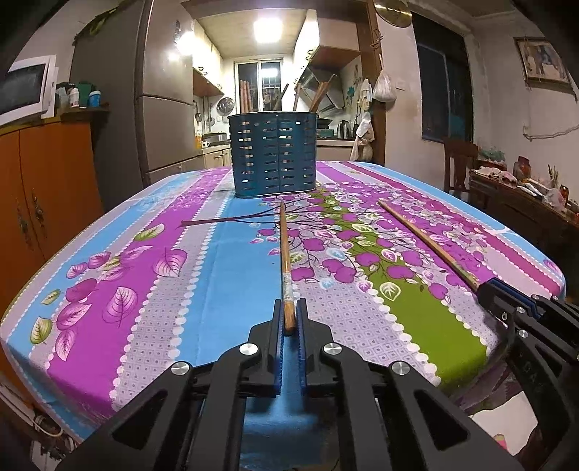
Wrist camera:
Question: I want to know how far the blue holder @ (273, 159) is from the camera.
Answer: Somewhere near 34.0 centimetres.

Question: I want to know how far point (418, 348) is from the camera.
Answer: Somewhere near 10.1 centimetres.

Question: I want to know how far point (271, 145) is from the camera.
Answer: Somewhere near 33.0 centimetres.

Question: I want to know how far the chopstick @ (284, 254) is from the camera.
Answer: Somewhere near 18.7 centimetres.

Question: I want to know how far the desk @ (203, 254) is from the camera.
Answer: Somewhere near 20.4 centimetres.

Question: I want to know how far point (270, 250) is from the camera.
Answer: Somewhere near 20.5 centimetres.

